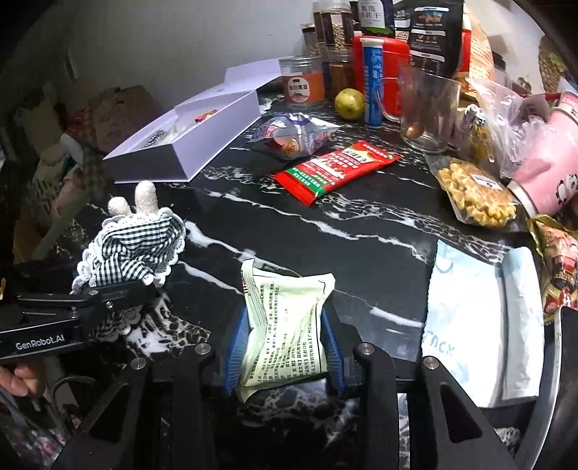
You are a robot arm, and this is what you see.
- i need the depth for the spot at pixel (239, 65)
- It's roughly 48.8 cm from the lens.
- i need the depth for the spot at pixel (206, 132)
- It's roughly 25.8 cm from the lens.
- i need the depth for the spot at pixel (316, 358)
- It's roughly 9.2 cm from the lens.
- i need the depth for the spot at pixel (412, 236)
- It's roughly 15.5 cm from the lens.
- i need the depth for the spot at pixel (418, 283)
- It's roughly 13.1 cm from the lens.
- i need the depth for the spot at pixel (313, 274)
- It's roughly 14.9 cm from the lens.
